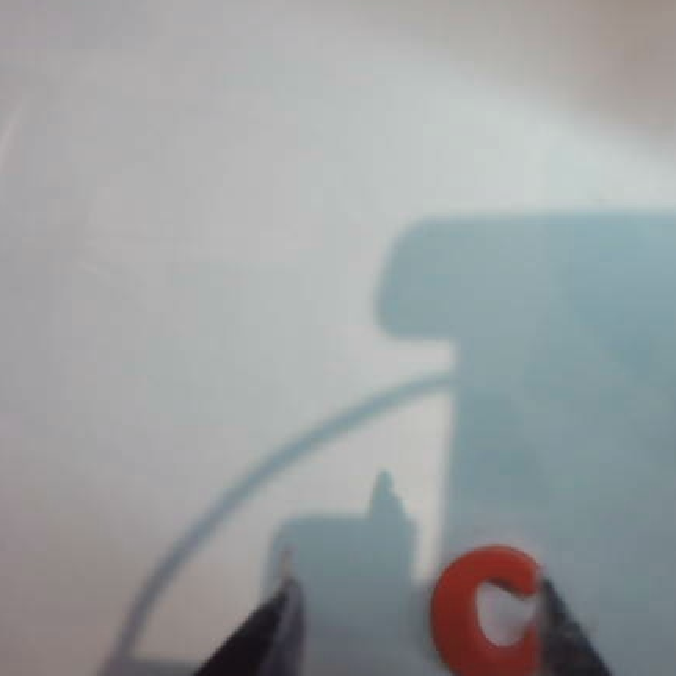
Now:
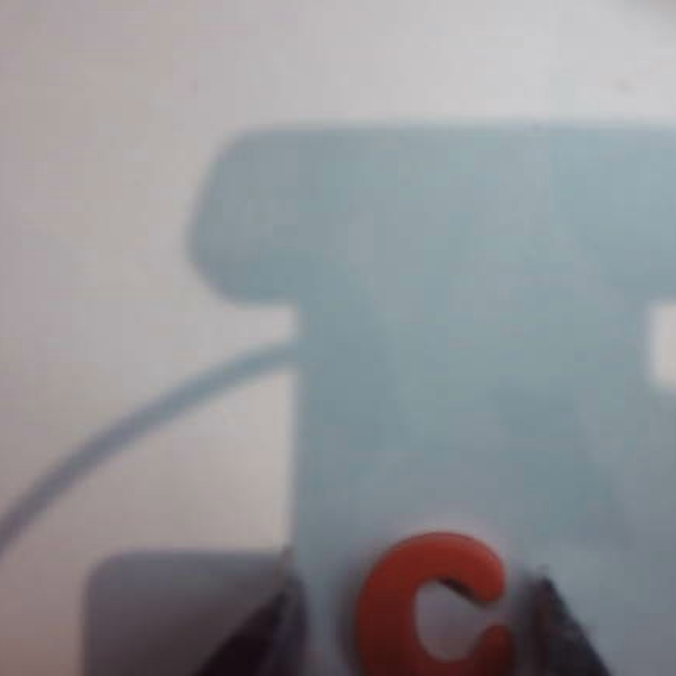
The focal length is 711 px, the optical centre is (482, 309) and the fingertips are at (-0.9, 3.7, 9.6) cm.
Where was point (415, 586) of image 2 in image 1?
[474, 586]
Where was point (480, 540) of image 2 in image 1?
[523, 551]
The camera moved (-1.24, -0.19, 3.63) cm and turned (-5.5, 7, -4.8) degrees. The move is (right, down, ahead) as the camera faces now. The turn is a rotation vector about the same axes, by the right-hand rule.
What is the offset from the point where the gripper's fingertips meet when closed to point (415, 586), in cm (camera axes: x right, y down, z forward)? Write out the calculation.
In image 1: (474, 586)
Lens distortion: small
Corrected for the turn = (474, 586) rotated by (5.5, -7, 4.8) degrees = (368, 507)
Parallax in y = 507 − 586 = -79 px
Pixels from centre = 507 − 309 = 198 px
Depth = (focal length × move down − pixels from centre × move ahead) ÷ parallax = (711 × (-0.19) − 198 × 3.63) ÷ (-79) = (-135.09 − 718.74) ÷ (-79) = -853.83 ÷ (-79) = 10.8 cm
Right of the camera = (x − centre x) × depth ÷ focal length = (415 − 482) × 10.8 ÷ 711 = -1.0 cm
Down from the camera = (y − centre y) × depth ÷ focal length = (586 − 309) × 10.8 ÷ 711 = 4.2 cm
Offset = (right, down, depth) − fingertips = (-1.0, 4.2, 10.8) − (-0.9, 3.7, 9.6) = (-0.1, 0.5, 1.2) cm
Between the fingers? maybe
